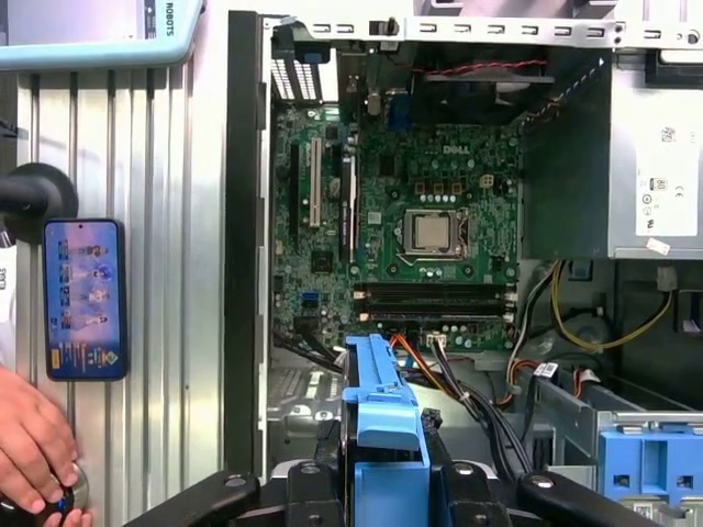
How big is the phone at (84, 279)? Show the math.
Physical span ~ 16.5 cm
Opposite edges: (82, 219), (88, 380)
Apparent span = sqrt((88 - 82)**2 + (380 - 219)**2) = 161 px
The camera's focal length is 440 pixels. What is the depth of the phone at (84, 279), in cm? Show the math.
Depth = focal length * physical span / apparent span = 440 * 16.5 / 161 = 45.1 cm
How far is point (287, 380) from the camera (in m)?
0.387
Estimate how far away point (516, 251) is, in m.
0.438
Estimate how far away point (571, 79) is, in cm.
33.7
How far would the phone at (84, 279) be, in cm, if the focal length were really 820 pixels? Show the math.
Depth = focal length * physical span / apparent span = 820 * 16.5 / 161 = 84.0 cm
